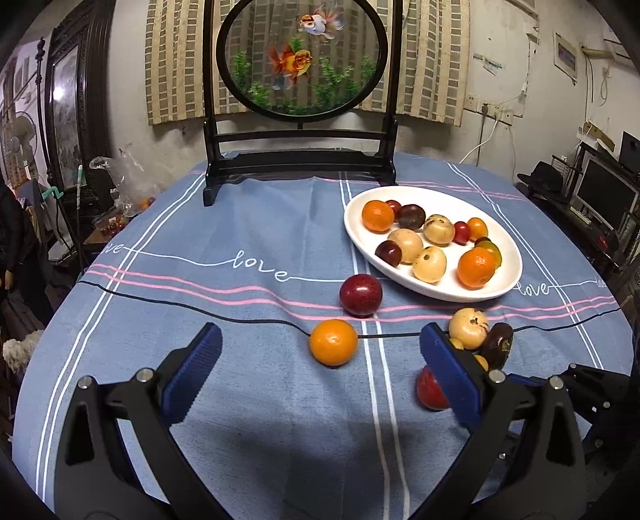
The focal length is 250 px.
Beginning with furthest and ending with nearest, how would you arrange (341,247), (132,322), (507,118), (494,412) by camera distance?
1. (507,118)
2. (341,247)
3. (132,322)
4. (494,412)

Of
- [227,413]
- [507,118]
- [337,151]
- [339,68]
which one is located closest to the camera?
[227,413]

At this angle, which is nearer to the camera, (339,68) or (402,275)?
(402,275)

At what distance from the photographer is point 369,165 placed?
45.9cm

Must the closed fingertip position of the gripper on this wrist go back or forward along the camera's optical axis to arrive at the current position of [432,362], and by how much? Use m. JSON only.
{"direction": "back", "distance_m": 0.037}

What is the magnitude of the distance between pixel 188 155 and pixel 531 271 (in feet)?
4.47

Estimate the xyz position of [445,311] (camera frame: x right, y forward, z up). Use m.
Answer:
(0.131, 0.229, -0.060)

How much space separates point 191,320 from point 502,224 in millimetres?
494

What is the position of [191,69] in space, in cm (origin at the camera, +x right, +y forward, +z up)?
(-55.7, 73.1, 79.9)

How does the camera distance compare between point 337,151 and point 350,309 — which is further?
point 337,151

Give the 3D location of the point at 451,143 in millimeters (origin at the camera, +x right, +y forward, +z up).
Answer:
(639, 989, 535)

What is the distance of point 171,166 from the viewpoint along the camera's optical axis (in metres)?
1.07

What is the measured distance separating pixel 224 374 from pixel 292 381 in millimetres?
55

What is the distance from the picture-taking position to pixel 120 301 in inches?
8.17

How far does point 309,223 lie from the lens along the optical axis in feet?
1.09

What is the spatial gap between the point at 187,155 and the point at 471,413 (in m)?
1.35

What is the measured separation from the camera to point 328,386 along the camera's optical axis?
16.7cm

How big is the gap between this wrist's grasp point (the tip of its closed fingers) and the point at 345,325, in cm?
6.0

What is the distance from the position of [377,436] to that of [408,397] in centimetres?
4.2

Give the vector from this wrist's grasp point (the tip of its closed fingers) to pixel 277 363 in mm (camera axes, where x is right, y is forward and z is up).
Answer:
(-34, 51, -53)

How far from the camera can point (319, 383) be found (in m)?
0.17

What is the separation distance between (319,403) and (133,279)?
25.1cm

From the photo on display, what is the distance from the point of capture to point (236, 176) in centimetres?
47.3

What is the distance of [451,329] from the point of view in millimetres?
195

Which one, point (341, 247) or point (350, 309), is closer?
point (350, 309)

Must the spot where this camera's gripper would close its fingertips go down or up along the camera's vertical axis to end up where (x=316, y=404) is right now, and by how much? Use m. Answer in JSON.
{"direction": "down", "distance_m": 0.075}

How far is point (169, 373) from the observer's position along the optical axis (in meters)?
0.07
